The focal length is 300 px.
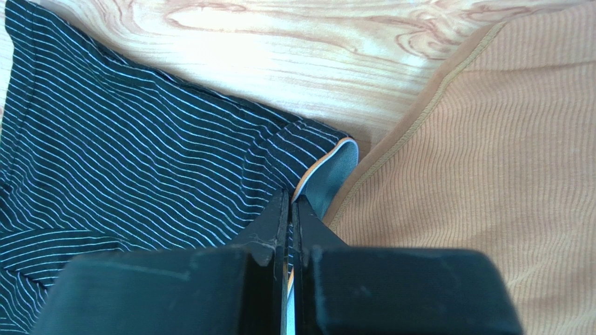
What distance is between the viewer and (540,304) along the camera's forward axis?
0.450 feet

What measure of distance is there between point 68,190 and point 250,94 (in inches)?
5.81

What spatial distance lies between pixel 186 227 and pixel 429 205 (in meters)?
0.14

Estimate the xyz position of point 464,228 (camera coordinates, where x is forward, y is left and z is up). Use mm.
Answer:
(141, -81, -29)

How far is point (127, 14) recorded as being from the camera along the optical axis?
0.18m

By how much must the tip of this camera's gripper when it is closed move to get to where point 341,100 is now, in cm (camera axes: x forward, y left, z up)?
(0.2, -2.4, 5.1)

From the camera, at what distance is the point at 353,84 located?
14.9 cm

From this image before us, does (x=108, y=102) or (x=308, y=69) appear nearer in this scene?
(x=308, y=69)

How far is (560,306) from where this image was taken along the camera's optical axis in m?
0.14

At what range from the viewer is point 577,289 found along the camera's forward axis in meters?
0.13

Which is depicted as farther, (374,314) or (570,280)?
(570,280)

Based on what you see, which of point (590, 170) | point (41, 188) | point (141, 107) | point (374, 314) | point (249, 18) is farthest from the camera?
point (41, 188)

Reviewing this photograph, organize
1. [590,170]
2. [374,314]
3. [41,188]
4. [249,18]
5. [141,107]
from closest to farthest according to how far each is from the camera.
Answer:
[374,314] < [590,170] < [249,18] < [141,107] < [41,188]

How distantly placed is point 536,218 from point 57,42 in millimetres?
280

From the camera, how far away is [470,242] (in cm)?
14.1

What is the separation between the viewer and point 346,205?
0.15 metres

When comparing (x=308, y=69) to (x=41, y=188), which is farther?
(x=41, y=188)

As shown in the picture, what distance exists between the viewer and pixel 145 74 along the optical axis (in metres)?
0.17

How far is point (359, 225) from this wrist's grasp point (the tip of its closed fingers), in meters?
0.04

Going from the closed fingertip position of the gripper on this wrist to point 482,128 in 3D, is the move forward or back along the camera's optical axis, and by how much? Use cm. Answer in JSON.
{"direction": "back", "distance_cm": 2.1}

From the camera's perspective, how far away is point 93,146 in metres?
0.19

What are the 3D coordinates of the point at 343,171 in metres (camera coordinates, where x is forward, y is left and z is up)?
(0.148, -0.024, -0.002)

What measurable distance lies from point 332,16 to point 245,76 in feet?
0.18

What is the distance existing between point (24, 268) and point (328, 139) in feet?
0.81

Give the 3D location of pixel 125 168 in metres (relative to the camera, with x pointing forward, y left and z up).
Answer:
(0.189, 0.107, -0.001)

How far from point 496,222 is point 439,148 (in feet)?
0.14

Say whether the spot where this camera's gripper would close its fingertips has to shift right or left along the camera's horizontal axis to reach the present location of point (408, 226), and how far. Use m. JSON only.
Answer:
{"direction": "right", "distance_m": 0.056}
